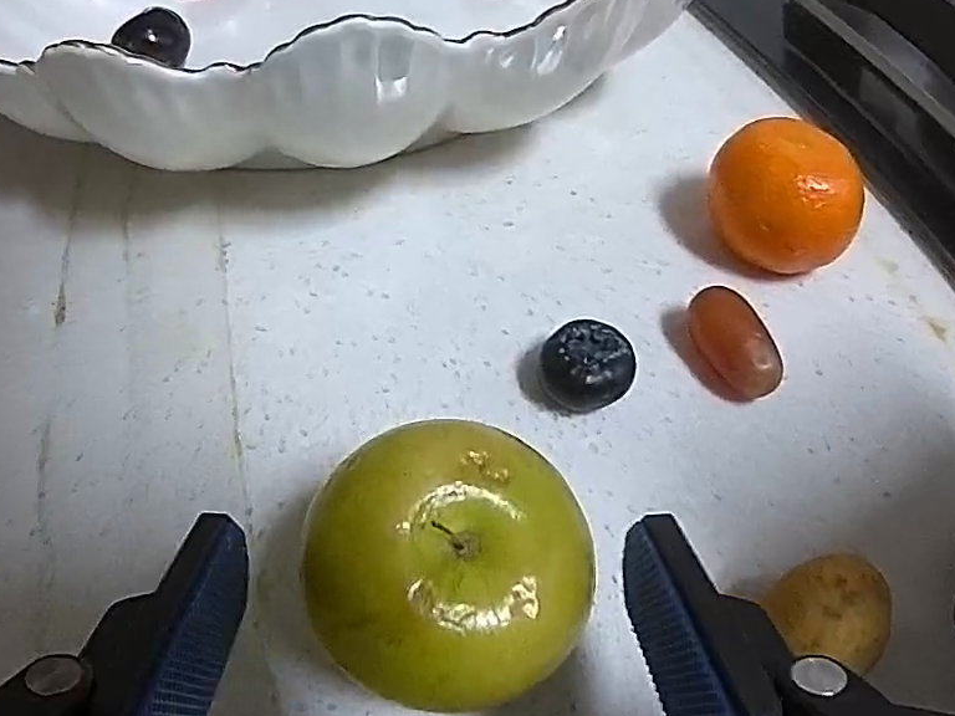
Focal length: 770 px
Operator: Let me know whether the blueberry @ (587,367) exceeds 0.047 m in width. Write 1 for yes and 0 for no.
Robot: 0
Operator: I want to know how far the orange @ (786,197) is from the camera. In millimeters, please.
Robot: 180 mm.
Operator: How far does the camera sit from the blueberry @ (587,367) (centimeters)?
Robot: 16.5 cm from the camera.
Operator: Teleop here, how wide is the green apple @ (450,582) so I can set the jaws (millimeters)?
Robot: Best guess: 45 mm.
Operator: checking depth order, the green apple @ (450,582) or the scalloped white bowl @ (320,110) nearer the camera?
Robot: I'd say the green apple.
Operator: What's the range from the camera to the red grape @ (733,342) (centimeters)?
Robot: 16.9 cm or so.
